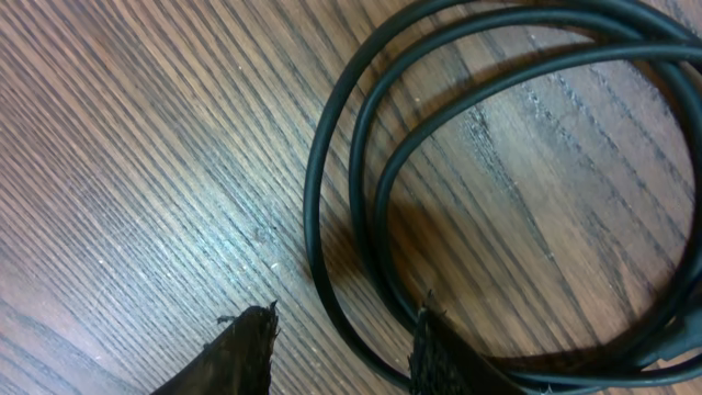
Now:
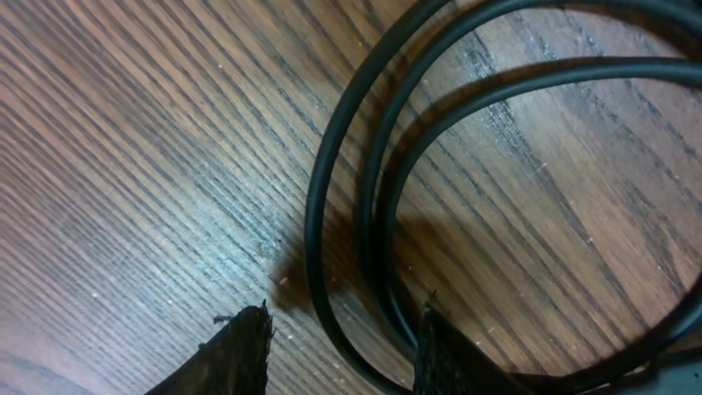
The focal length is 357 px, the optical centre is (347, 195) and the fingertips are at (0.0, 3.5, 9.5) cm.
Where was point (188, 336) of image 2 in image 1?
[181, 308]
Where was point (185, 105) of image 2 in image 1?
[205, 99]
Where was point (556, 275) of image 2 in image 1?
[519, 284]
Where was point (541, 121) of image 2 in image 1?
[515, 145]
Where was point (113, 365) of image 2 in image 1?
[109, 330]
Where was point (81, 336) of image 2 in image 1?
[84, 299]
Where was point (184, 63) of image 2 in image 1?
[209, 61]
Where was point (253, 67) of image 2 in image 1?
[269, 71]
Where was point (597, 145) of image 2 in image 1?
[562, 171]
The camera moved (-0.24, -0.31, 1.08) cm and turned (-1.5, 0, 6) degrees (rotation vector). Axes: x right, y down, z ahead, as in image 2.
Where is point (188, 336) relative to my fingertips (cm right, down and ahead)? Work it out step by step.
Same point in image 1: (181, 308)
Lens distortion: small
Corrected for the turn = (181, 308) rotated by (1.5, 0, -6) degrees = (195, 314)
Parallax in y = 314 - 336 = -22 px
Pixels from centre = 314 - 195 = 119 px
Depth = (focal length × move down - pixels from centre × move ahead) / parallax = (357 × (-0.31) - 119 × 1.08) / (-22) = (-110.67 - 128.52) / (-22) = -239.19 / (-22) = 10.9 cm
Right of the camera = (x - centre x) × depth / focal length = (188 - 347) × 10.9 / 357 = -4.9 cm
Down from the camera = (y - centre y) × depth / focal length = (336 - 195) × 10.9 / 357 = 4.3 cm
From the fingertips = (right, down, depth) - fingertips = (-4.9, 4.3, 10.9) - (0.0, 3.5, 9.5) = (-4.9, 0.8, 1.4) cm
Is that point where the fingertips would close? maybe
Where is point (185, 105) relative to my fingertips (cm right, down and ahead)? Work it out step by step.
Same point in image 1: (205, 99)
Lens distortion: small
Corrected for the turn = (205, 99) rotated by (1.5, 0, -6) degrees = (194, 104)
Parallax in x = 194 - 185 = 9 px, too small to triangulate
Estimated depth ≈ 8.8 cm
Right of the camera = (x - centre x) × depth / focal length = (185 - 347) × 8.8 / 357 = -4.0 cm
Down from the camera = (y - centre y) × depth / focal length = (105 - 195) × 8.8 / 357 = -2.2 cm
From the fingertips = (right, down, depth) - fingertips = (-4.0, -2.2, 8.8) - (0.0, 3.5, 9.5) = (-4.0, -5.7, -0.7) cm
Is that point where the fingertips would close? no
